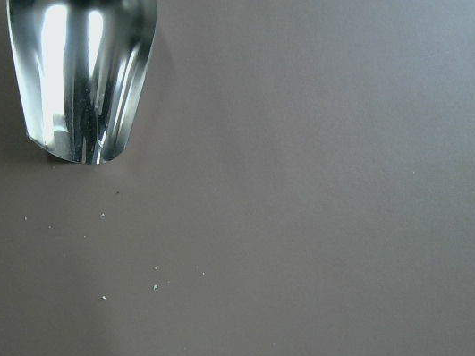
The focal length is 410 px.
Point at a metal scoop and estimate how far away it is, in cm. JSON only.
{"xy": [80, 80], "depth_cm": 28.3}
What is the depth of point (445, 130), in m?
0.327
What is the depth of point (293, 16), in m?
0.317
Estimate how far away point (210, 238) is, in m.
0.318
